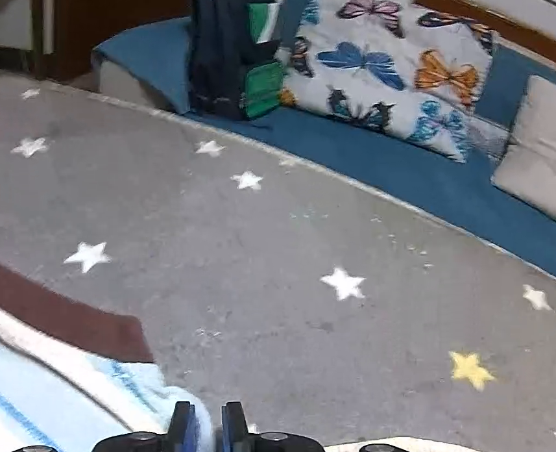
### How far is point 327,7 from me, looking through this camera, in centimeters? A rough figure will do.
Roughly 146 cm.

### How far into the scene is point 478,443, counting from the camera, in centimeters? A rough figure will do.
Roughly 20 cm from the viewpoint.

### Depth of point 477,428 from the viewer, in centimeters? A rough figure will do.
Depth: 20 cm.

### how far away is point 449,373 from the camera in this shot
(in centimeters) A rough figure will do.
Looks like 23 cm.

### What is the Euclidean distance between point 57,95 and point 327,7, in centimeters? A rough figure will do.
That's roughly 125 cm.

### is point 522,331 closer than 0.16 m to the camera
no

